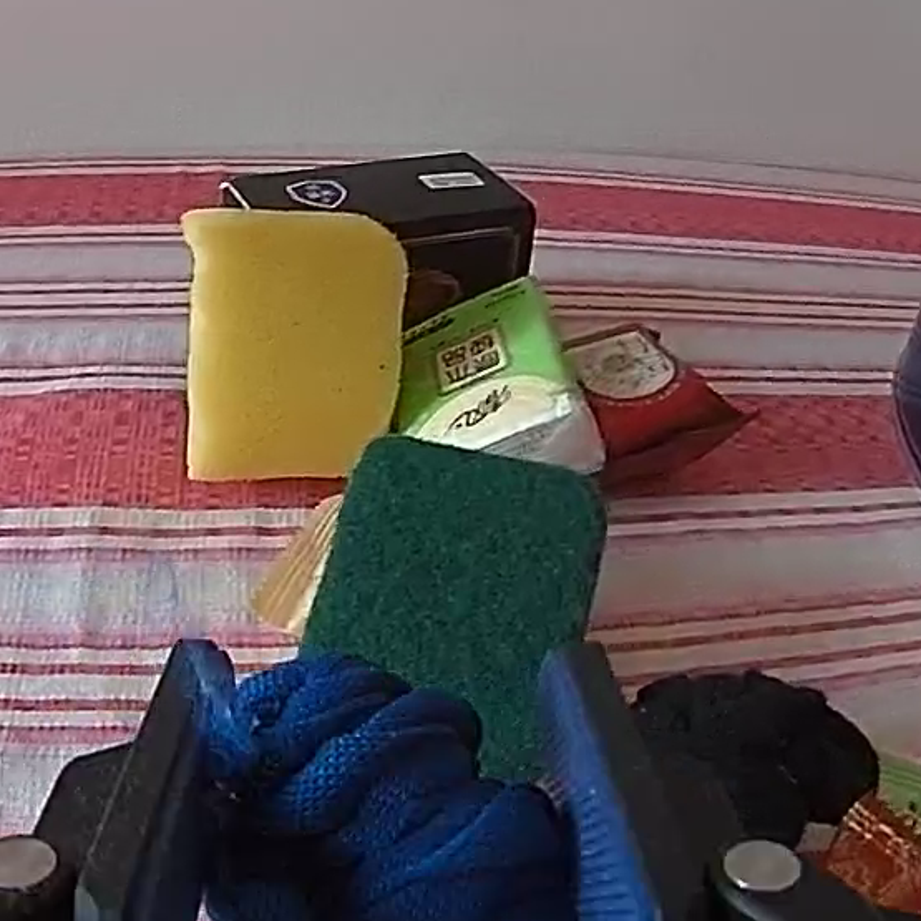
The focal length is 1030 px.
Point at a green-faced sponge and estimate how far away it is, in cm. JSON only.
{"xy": [462, 584], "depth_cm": 20.1}
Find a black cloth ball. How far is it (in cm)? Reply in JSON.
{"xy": [752, 742], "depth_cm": 17.4}
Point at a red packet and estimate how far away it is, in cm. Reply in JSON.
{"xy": [910, 858], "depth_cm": 14.8}
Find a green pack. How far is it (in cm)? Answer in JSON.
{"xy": [487, 377], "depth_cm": 28.1}
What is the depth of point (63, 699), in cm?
22.6
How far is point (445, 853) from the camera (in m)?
0.09
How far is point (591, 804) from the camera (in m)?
0.09
